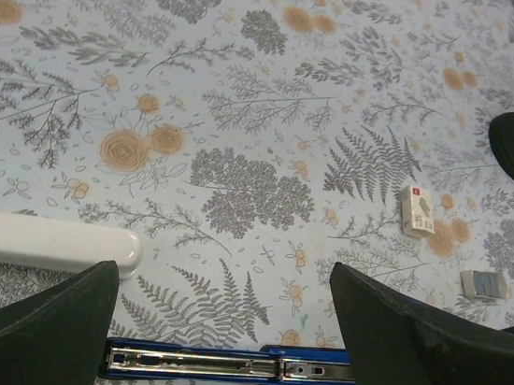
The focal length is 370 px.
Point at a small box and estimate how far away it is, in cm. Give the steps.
Position in the image: (417, 201)
Edge pixels: (416, 186), (418, 236)
Size in pixels = sqrt((418 - 416)^2 + (236 - 186)^2) = 50 px
True size: about 5.7 cm
Depth = focal length * true size / size in pixels = 370 * 5.7 / 50 = 42.2 cm
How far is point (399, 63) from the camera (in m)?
0.496
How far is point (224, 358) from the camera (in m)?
0.268
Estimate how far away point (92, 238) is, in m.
0.241
